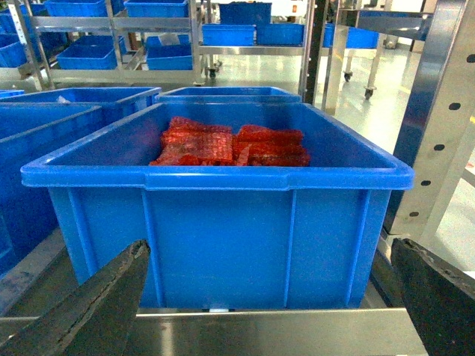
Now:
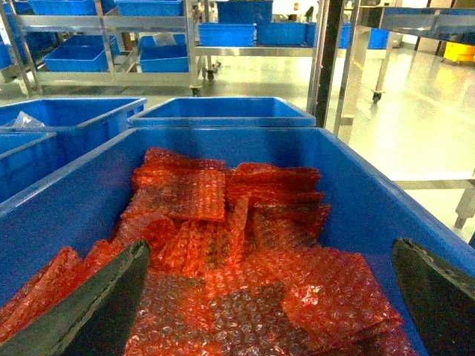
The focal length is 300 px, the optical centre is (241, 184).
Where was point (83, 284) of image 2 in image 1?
on the gripper
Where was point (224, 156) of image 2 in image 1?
[230, 124]
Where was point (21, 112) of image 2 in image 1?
[60, 96]
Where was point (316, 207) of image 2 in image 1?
[299, 157]
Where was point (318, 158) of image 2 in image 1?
[302, 125]
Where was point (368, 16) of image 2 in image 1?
[346, 17]
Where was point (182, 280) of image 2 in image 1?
hidden
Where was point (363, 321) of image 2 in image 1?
hidden
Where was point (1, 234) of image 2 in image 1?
[102, 144]
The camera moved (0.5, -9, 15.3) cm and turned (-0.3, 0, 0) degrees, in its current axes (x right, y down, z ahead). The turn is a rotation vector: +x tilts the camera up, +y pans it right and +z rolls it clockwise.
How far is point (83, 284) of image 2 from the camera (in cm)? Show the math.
Match in image 1: it moves with the camera, so can't triangulate
Depth by eye ~ 7.6 cm
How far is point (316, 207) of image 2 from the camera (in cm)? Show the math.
Match in image 1: (299, 157)
Lens distortion: small
With the camera's turn undone = (299, 157) rotated by (0.3, 0, 0) degrees = (299, 155)
Parallax in y = 155 - 207 = -52 px
Pixels from centre = 155 - 184 = -29 px
Depth = (focal length * move down - pixels from centre * move ahead) / parallax = (300 * (-9) - (-29) * 15.3) / (-52) = (-2700 - (-443.7)) / (-52) = -2256.3 / (-52) = 43.4 cm
